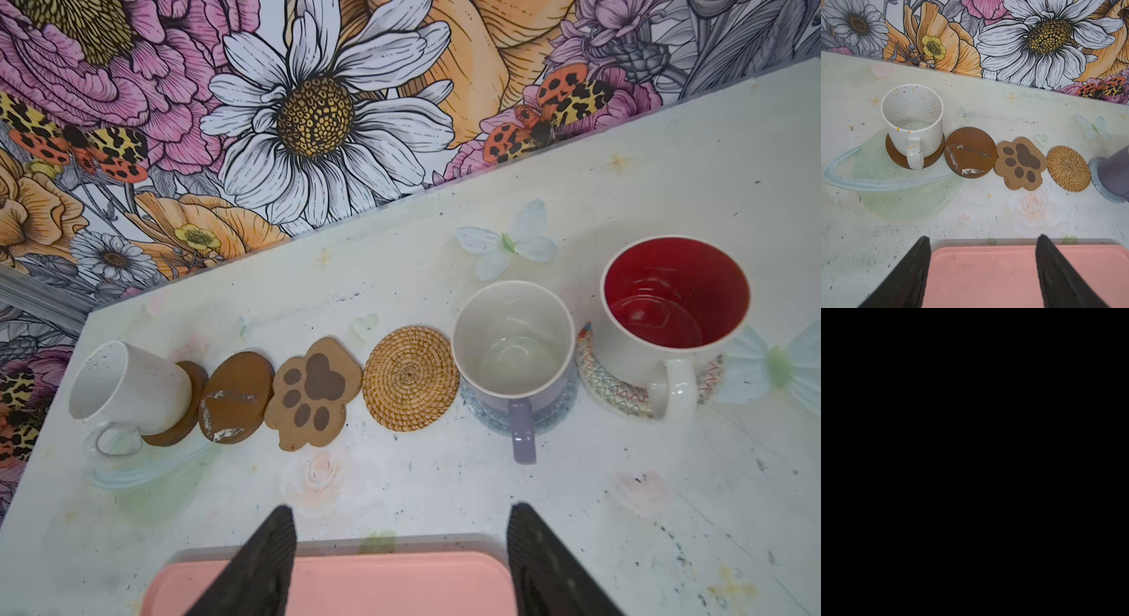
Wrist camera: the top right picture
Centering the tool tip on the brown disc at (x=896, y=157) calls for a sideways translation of 156 millimetres to the left.
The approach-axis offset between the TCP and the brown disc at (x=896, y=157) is 215 millimetres.
